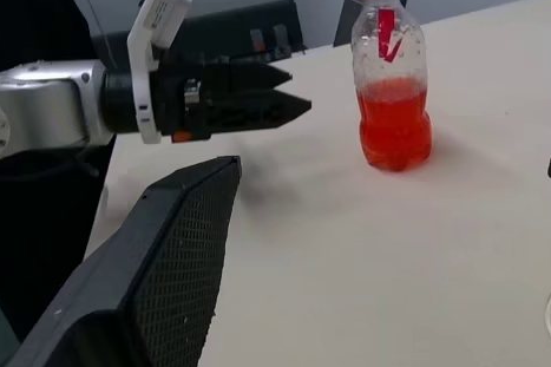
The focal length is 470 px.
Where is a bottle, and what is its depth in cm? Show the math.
Location: (386, 35)
Endpoints: (354, 71), (426, 66)
Span in the image = sqrt((426 - 354)**2 + (71 - 66)**2) = 72 px
True span ~ 5.4 cm
Distance = focal length * true span / span in the image = 470 * 5.4 / 72 = 35.2 cm
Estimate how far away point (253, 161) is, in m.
0.41
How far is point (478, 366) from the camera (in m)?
0.21
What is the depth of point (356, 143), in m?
0.42
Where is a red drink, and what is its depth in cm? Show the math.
Location: (394, 130)
Endpoints: (360, 127), (430, 121)
Span in the image = sqrt((430 - 360)**2 + (127 - 121)**2) = 70 px
True span ~ 5.6 cm
Distance = focal length * true span / span in the image = 470 * 5.6 / 70 = 37.6 cm
